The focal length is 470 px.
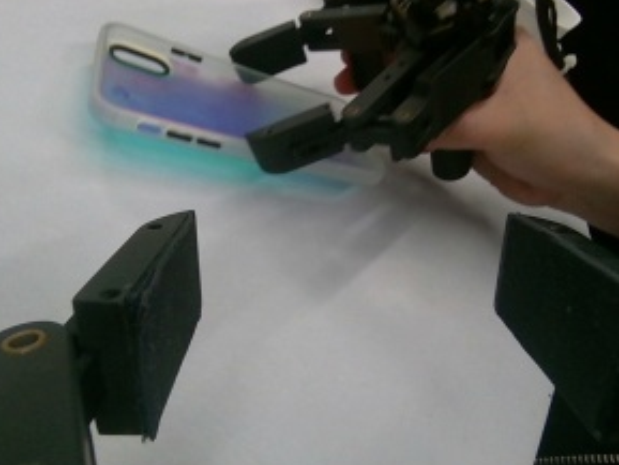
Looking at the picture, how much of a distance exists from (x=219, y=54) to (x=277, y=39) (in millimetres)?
46

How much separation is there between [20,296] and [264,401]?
8.9 cm

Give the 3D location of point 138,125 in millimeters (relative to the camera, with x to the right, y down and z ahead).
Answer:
(-75, -47, 203)

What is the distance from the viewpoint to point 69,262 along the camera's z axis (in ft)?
0.53

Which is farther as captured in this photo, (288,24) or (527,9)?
(527,9)

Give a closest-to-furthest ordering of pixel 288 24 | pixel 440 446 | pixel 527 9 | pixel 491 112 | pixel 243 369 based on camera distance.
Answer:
pixel 243 369
pixel 440 446
pixel 491 112
pixel 288 24
pixel 527 9

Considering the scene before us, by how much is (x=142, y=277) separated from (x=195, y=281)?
29 millimetres

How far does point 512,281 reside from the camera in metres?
0.11

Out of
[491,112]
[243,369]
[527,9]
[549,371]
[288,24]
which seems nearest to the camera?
[549,371]

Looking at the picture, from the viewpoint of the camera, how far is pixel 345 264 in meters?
0.23

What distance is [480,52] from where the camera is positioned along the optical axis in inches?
7.73

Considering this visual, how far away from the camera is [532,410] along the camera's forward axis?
22.8 centimetres

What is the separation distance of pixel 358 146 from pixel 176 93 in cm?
9.5

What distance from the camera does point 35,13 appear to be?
22.5 centimetres

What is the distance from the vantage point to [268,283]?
0.649 feet

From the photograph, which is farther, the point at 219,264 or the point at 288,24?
the point at 288,24

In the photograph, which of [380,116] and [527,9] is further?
[527,9]

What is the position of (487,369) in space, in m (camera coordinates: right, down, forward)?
(0.088, 0.068, 0.230)

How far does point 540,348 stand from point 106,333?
0.08 m

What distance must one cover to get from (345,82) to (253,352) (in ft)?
0.53

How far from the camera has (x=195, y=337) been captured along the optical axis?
0.17 metres

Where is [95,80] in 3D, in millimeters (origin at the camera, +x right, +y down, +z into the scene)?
(-95, -67, 204)

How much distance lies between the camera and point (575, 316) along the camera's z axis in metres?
0.09
